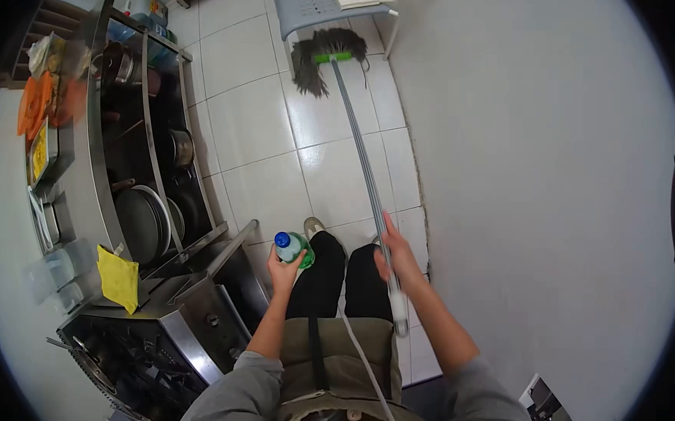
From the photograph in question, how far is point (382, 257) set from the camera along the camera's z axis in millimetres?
421

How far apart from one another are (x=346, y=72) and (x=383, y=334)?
1.063 m

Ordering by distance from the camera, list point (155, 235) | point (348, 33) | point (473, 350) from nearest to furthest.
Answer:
point (473, 350)
point (155, 235)
point (348, 33)

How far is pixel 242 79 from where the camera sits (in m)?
0.955

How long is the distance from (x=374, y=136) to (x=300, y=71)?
467mm

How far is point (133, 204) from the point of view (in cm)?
56.4

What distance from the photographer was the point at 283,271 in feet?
1.711

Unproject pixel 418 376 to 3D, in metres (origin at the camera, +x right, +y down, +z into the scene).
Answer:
(0.675, 1.364, 1.488)

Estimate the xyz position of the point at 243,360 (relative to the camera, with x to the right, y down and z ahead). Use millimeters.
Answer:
(-178, 289, 353)

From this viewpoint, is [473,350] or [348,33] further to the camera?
[348,33]

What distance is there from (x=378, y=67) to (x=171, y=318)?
122.9 cm

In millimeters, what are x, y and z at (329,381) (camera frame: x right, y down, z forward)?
(-13, 338, 372)

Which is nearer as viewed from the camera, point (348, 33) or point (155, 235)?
point (155, 235)

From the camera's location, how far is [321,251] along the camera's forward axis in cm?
98.8

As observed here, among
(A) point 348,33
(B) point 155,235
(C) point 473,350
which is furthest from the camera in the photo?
(A) point 348,33

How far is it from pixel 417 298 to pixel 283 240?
28.5 cm

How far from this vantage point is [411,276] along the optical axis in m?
0.375

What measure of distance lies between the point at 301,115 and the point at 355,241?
653 millimetres

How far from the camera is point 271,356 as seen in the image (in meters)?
0.379

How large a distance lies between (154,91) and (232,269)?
0.914 meters

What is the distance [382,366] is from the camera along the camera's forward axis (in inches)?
17.60

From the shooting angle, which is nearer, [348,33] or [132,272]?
[132,272]

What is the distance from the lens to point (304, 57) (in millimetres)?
921
